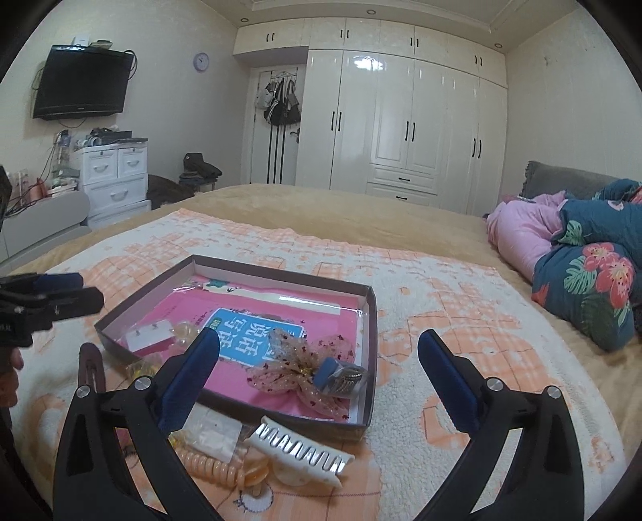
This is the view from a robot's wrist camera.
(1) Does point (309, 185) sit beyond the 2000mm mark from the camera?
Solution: Yes
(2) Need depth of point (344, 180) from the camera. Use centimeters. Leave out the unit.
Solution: 257.1
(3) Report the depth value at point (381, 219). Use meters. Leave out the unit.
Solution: 0.987
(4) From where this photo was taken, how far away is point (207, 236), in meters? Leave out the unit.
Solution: 0.567
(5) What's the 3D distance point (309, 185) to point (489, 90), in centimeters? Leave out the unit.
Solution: 248.6
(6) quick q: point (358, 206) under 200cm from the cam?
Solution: Yes
